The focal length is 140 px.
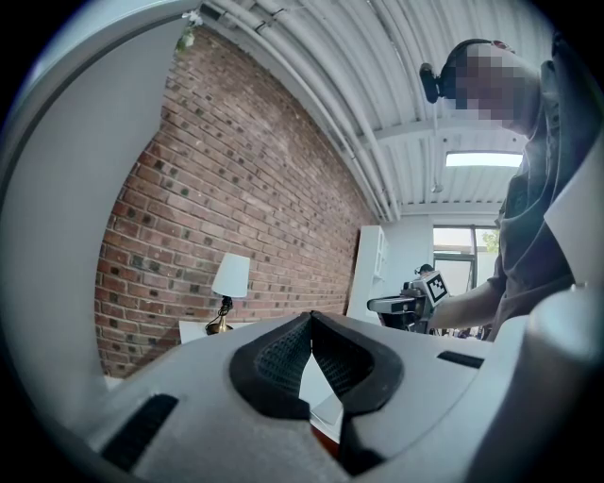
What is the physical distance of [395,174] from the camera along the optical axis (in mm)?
1980

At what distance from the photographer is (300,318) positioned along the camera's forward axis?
99 millimetres

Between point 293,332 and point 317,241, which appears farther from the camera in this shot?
point 317,241

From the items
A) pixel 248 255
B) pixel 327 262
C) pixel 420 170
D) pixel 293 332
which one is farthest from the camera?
pixel 420 170

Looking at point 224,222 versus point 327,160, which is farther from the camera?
point 327,160

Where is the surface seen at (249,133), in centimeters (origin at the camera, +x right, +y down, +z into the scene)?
(-33.9, -66.1, 71.0)

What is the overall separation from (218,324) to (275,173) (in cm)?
92.0

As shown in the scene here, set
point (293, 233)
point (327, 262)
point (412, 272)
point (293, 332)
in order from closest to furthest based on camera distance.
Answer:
point (293, 332) < point (293, 233) < point (327, 262) < point (412, 272)

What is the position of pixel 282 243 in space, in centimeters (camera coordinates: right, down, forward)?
(-15.5, 1.1, 95.8)

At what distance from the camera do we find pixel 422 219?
2.429m

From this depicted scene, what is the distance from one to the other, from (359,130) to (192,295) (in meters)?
2.229

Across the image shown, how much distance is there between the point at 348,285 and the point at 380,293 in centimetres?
89.0

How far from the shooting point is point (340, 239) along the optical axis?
1.572 meters

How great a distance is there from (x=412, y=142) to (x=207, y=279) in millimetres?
2487

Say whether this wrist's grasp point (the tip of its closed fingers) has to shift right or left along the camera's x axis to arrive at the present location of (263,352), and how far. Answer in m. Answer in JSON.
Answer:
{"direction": "left", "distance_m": 0.029}

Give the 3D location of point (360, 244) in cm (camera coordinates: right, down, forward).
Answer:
(73.2, 3.3, 185.3)

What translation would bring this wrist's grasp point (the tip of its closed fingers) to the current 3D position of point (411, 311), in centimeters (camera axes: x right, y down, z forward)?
(22.2, 9.7, 14.0)

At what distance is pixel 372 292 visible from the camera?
186.8cm

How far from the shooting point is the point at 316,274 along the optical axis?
126.5 cm

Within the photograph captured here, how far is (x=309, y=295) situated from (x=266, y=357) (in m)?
1.201

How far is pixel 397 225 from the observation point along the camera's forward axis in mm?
2688

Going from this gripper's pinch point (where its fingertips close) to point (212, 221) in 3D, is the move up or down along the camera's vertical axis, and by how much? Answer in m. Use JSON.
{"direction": "up", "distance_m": 0.156}

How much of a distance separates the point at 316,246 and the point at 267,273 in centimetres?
53.0

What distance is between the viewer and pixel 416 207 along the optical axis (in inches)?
97.76

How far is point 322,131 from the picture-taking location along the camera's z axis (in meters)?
1.278

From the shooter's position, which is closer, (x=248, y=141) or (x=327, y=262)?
(x=248, y=141)

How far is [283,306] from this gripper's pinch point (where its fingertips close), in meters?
0.971
